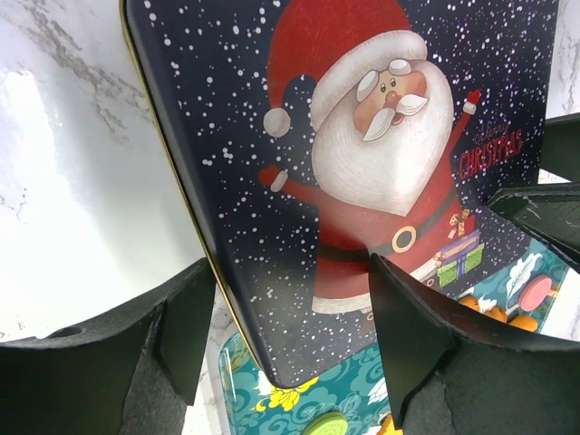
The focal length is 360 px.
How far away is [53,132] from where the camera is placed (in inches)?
5.53

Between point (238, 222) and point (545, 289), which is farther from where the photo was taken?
point (545, 289)

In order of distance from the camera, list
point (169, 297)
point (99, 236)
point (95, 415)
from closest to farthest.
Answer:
1. point (95, 415)
2. point (169, 297)
3. point (99, 236)

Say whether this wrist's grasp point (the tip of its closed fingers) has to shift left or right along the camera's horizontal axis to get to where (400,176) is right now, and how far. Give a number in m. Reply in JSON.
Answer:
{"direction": "right", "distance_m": 0.043}

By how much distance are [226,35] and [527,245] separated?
198 millimetres

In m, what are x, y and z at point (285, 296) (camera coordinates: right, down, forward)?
(-0.004, 0.030, 0.136)

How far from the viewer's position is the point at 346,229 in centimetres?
13.7

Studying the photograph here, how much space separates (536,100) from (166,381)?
186mm

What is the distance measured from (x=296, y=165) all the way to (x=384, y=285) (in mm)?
51

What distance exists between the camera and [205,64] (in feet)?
0.313

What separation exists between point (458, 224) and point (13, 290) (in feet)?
0.680

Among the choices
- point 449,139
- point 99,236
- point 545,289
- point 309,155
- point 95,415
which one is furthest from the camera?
point 545,289

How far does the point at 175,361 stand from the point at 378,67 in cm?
11.0

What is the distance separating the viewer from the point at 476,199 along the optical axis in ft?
0.545

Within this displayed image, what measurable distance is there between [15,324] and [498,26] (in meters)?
0.247

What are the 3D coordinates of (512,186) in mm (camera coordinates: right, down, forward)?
(108, -16, 175)

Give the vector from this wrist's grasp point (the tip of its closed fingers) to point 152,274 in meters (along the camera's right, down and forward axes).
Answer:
(-0.073, 0.010, 0.037)

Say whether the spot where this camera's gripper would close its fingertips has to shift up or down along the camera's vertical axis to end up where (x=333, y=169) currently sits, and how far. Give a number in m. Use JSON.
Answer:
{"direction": "up", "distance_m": 0.036}

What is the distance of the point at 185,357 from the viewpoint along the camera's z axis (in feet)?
0.346

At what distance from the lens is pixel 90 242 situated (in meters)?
0.165

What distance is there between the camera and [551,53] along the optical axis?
0.153 meters

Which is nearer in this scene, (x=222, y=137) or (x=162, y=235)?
(x=222, y=137)

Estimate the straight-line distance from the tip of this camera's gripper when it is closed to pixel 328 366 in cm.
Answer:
5.5

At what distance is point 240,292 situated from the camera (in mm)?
127

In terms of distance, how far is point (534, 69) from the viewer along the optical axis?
15.2cm

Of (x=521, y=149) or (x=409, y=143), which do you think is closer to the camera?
(x=409, y=143)

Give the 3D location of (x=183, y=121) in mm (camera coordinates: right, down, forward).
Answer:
(-31, -27, 98)
